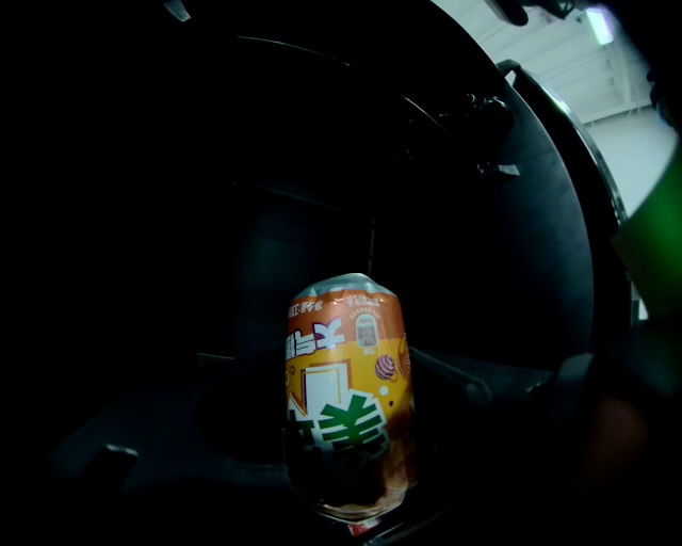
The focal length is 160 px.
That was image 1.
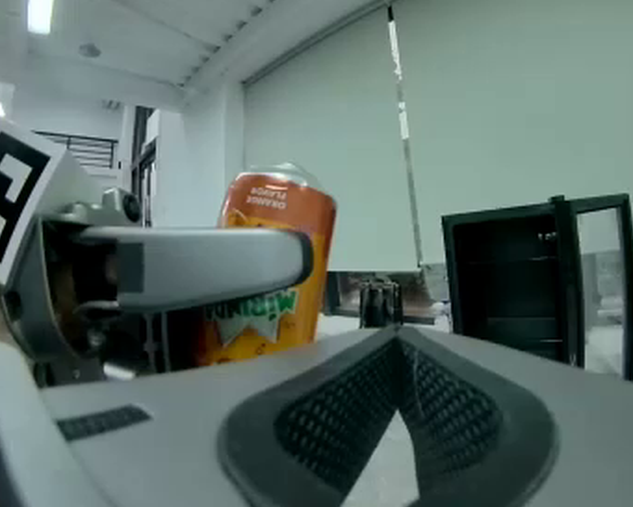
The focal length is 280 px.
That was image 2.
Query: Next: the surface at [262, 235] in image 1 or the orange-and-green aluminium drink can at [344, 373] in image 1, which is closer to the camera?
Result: Measured from the camera, the closer of the surface at [262, 235] in image 1 and the orange-and-green aluminium drink can at [344, 373] in image 1 is the orange-and-green aluminium drink can at [344, 373] in image 1.
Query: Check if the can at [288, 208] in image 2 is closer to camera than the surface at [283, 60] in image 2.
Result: yes
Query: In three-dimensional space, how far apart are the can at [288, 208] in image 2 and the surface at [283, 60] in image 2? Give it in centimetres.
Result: A straight line from the can at [288, 208] in image 2 to the surface at [283, 60] in image 2 would be 254.3 cm long.
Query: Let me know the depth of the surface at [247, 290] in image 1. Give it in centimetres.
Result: From the lens, the surface at [247, 290] in image 1 is about 23.1 cm away.
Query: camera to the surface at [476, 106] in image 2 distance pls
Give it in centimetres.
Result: The surface at [476, 106] in image 2 sits 110.6 cm from the camera.
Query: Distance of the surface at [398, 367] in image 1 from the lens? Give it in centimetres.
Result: The estimated depth of the surface at [398, 367] in image 1 from the camera is 6.2 cm.
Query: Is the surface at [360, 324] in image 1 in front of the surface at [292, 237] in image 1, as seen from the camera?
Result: yes
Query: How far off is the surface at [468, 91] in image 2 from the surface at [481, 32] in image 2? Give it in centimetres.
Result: The surface at [481, 32] in image 2 and the surface at [468, 91] in image 2 sit about 35.9 cm from each other.
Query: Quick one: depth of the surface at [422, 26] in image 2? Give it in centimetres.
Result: From where the picture was taken, the surface at [422, 26] in image 2 is about 122.3 cm away.
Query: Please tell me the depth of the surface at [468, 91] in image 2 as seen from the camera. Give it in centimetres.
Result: Measured from the camera, the surface at [468, 91] in image 2 is 111.6 cm away.
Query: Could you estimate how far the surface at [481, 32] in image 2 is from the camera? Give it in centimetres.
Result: The surface at [481, 32] in image 2 has a depth from the camera of 99.1 cm.
